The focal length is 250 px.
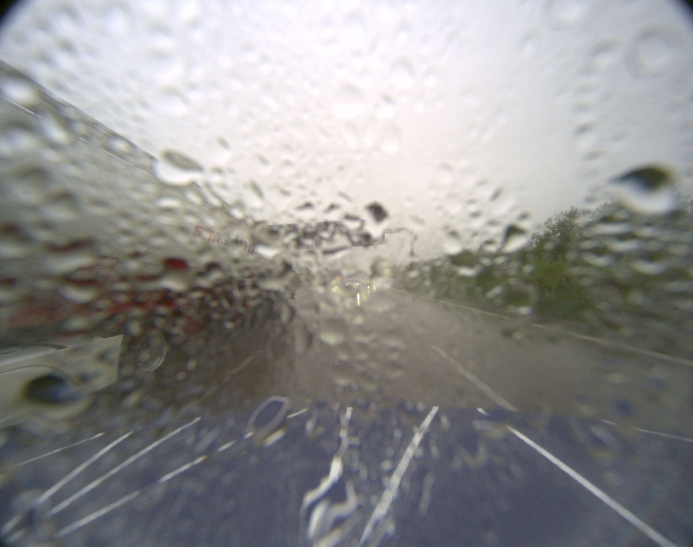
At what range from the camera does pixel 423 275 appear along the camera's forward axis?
102 feet

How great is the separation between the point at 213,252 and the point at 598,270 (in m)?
12.6

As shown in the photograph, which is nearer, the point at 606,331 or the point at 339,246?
the point at 606,331

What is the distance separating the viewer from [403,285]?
33.1 metres

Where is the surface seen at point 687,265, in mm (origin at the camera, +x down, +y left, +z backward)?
(-170, -7866, -5737)

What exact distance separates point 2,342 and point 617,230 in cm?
4176

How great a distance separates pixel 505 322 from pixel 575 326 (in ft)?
9.90

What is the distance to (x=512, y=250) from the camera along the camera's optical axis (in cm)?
4749

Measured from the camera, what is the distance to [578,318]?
7.57 m

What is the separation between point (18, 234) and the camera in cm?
254

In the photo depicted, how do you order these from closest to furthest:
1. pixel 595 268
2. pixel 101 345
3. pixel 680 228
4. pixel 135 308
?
pixel 101 345, pixel 135 308, pixel 595 268, pixel 680 228

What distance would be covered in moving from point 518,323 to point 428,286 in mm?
12392

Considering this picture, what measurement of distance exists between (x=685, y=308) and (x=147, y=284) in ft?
40.3

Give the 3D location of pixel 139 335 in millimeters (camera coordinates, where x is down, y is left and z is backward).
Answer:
(982, 3275, -4039)

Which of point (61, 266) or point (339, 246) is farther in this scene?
point (339, 246)

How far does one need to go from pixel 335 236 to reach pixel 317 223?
3.19 meters

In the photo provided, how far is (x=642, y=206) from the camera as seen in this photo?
27.0 meters

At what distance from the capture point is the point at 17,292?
272cm

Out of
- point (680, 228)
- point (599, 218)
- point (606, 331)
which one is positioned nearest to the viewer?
point (606, 331)

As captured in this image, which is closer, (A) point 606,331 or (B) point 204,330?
(B) point 204,330

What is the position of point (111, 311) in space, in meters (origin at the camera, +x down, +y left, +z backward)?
(0.59, 3.61, -3.95)

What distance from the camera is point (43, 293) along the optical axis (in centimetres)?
291

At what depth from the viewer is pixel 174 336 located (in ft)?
14.8
